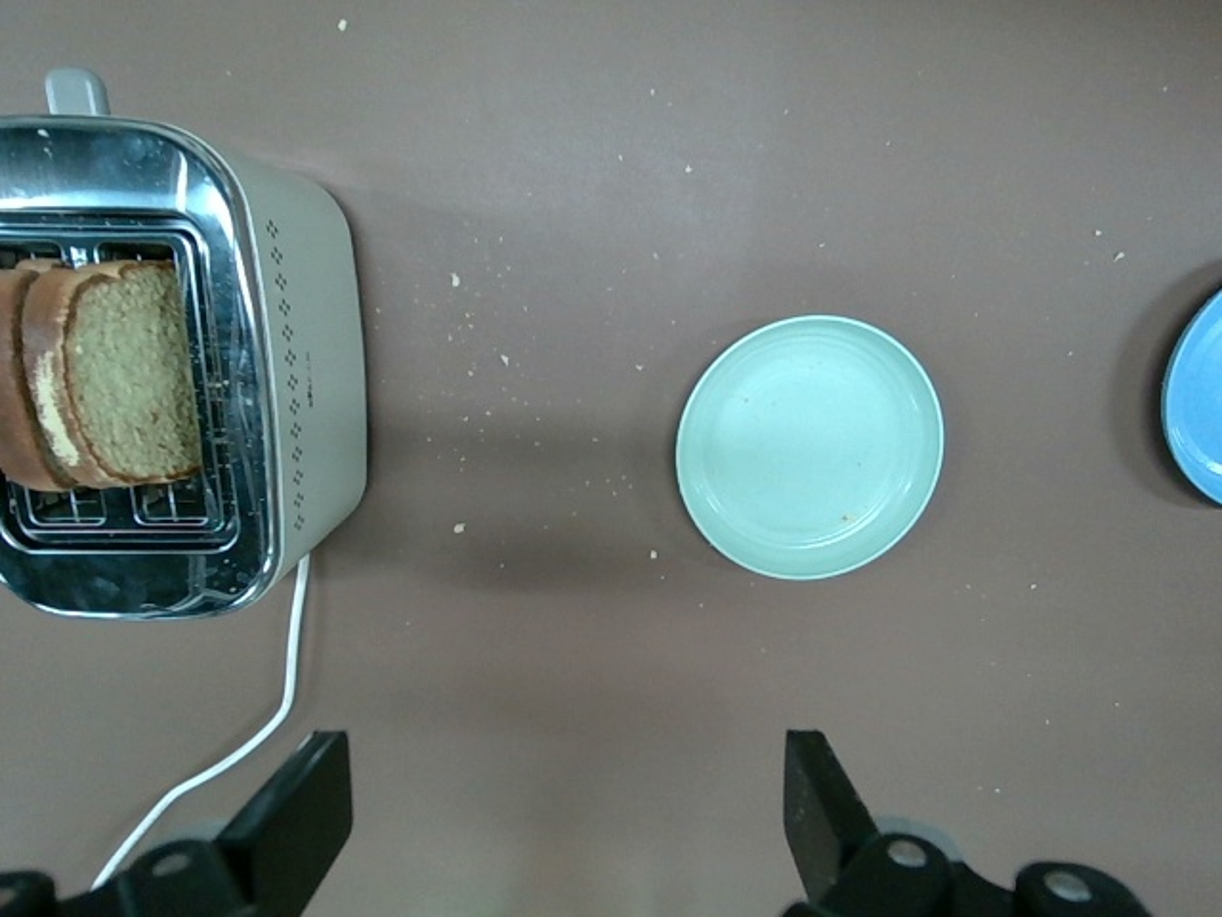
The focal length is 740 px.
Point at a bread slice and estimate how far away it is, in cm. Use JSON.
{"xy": [104, 325], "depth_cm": 33.0}
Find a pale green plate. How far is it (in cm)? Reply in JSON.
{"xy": [808, 457], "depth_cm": 56.3}
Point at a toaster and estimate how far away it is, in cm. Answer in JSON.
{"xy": [100, 186], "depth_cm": 33.7}
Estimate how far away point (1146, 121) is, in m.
0.516
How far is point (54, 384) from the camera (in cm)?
31.1
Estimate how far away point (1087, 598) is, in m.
0.602
